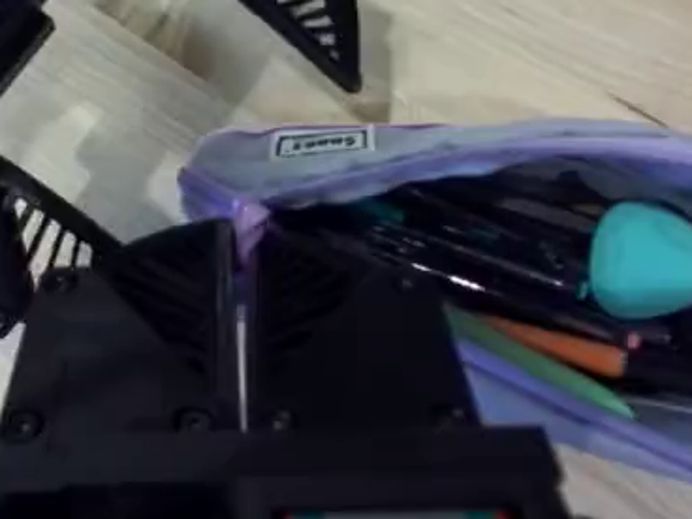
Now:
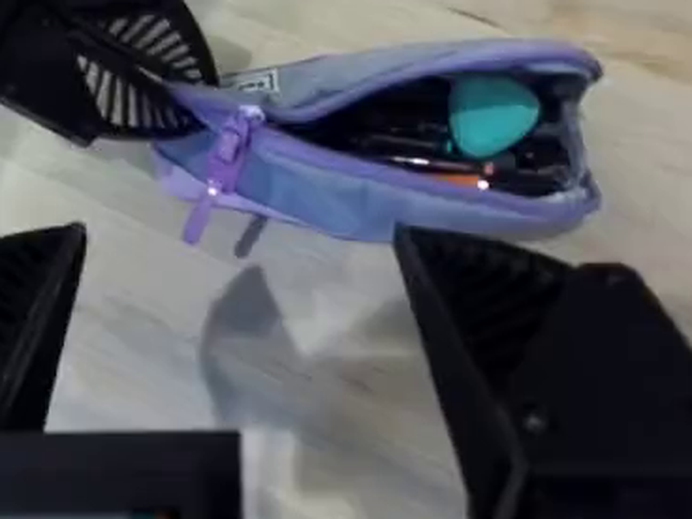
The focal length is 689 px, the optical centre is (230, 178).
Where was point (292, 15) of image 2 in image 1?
[400, 64]
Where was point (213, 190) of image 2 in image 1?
moved
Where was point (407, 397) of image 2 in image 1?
out of view
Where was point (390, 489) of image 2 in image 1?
out of view
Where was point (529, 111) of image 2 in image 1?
out of view
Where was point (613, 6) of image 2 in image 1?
out of view
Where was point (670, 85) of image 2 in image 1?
out of view
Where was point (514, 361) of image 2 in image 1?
on the gripper
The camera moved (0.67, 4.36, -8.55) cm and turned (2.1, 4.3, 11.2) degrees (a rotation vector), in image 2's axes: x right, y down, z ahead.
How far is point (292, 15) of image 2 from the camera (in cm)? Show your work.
Same point in image 1: (400, 64)
Lens distortion: small
Without the rotation = (400, 64) rotated by (-2.1, -4.3, -11.2) degrees = (323, 66)
Shift in y = 66 − 15 = 51 px
Pixels from centre = 66 − 178 = -112 px
Depth = (focal length × move down − pixels from centre × move ahead) / shift = (689 × 4.36 − (-112) × (-8.55)) / 51 = (3004.04 − 957.6) / 51 = 2046.44 / 51 = 40.1 cm
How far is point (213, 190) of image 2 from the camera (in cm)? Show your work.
Same point in image 1: it moved, so can't triangulate
Depth by eye ≈ 33.1 cm
